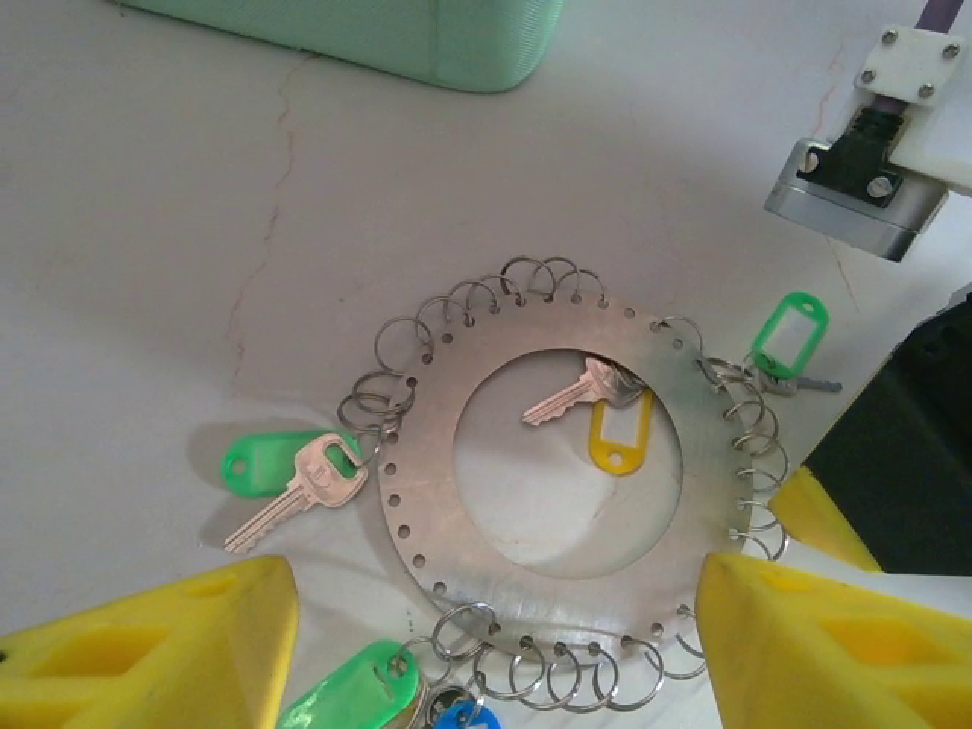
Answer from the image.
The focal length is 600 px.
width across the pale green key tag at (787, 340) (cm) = 2.3
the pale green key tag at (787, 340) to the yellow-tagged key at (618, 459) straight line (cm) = 9.6
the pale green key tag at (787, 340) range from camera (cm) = 25.7
